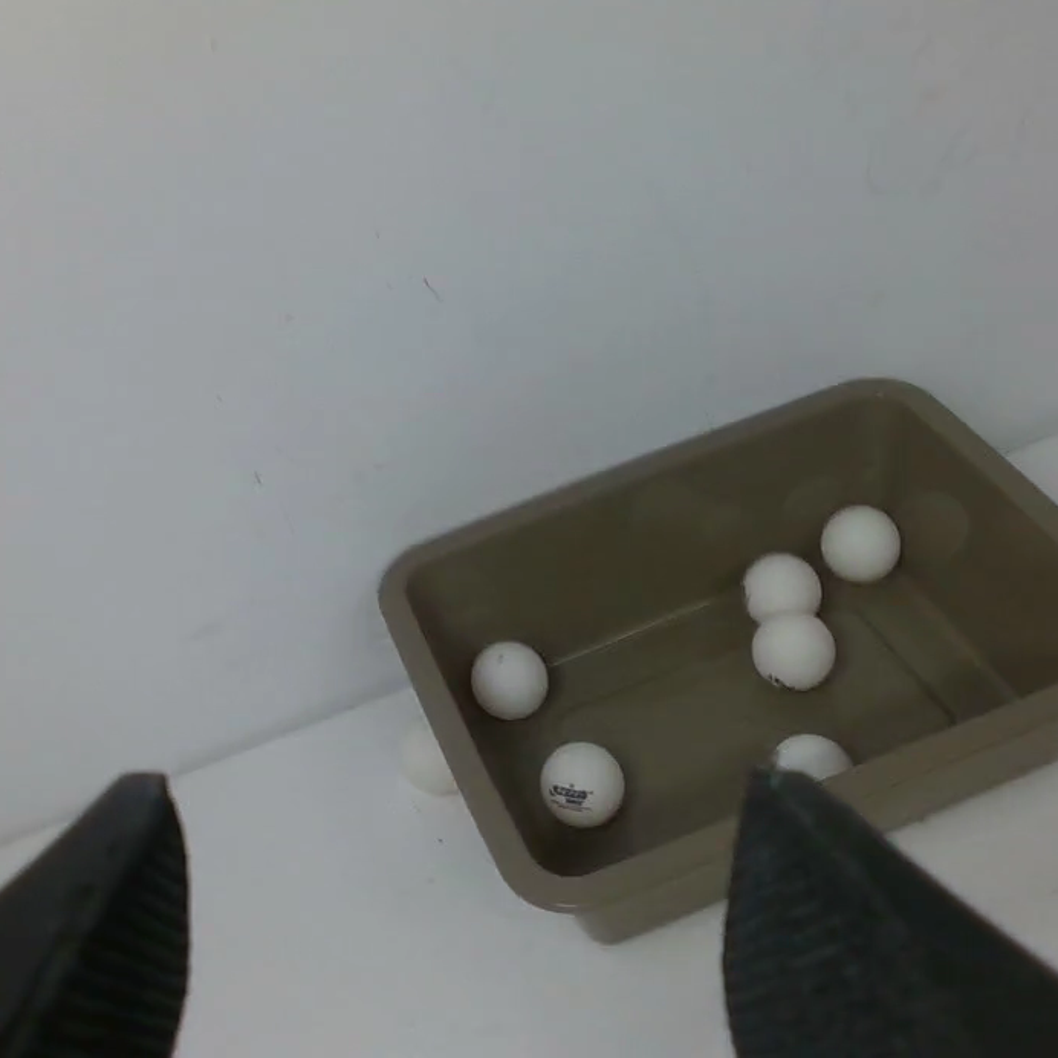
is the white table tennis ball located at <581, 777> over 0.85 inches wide yes
